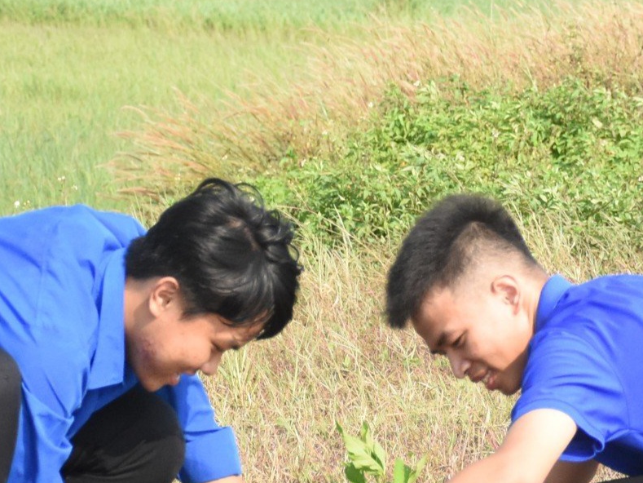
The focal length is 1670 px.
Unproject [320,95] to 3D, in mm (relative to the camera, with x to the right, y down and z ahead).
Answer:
(3, -906, 10615)

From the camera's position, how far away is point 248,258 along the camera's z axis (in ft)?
9.84

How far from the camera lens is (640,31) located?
12.0 meters

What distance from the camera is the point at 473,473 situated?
8.97 feet

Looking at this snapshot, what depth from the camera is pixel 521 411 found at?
279cm

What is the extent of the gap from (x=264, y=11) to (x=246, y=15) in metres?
1.11

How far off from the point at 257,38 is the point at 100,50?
98.6 inches

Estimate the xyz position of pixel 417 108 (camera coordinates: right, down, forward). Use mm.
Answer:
(561, -775, 9798)

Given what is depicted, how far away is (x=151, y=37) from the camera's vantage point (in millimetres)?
23021

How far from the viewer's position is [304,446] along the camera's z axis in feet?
16.1

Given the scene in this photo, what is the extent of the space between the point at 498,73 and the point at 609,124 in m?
1.48

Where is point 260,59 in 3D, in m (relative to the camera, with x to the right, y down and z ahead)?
(-0.62, -1.90, 17.93)

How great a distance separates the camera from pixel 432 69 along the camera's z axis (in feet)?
36.3

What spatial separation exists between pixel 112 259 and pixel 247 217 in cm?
26

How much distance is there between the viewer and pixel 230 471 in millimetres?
3503

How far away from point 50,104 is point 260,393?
952 centimetres

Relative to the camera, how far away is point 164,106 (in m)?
14.1

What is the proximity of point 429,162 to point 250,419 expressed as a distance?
3199mm
